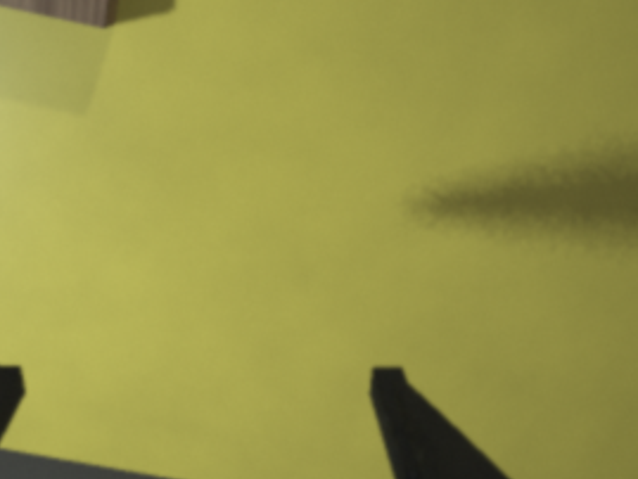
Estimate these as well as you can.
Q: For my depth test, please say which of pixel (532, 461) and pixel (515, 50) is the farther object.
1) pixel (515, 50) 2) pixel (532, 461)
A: 2) pixel (532, 461)
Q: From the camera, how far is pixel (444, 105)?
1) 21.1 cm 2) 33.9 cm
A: 1) 21.1 cm
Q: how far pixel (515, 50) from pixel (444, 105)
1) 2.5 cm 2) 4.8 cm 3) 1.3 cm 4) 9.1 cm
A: 1) 2.5 cm
